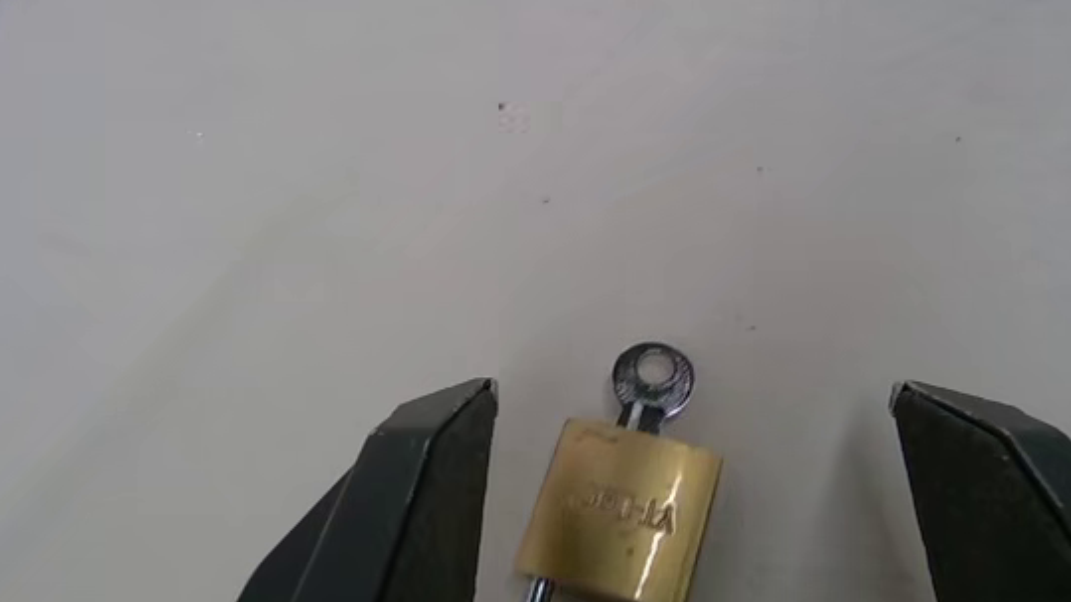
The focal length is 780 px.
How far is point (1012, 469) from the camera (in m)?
0.07
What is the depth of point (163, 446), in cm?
12.0
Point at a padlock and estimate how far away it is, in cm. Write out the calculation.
Position in the image: (614, 533)
Opposite edges: (533, 515), (692, 572)
Size in pixels = sqrt((692 - 533)^2 + (572 - 515)^2) = 169 px
True size: about 2.2 cm
Distance from the camera = focal length * true size / size in pixels = 780 * 2.2 / 169 = 10.2 cm
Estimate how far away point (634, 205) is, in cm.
13.0
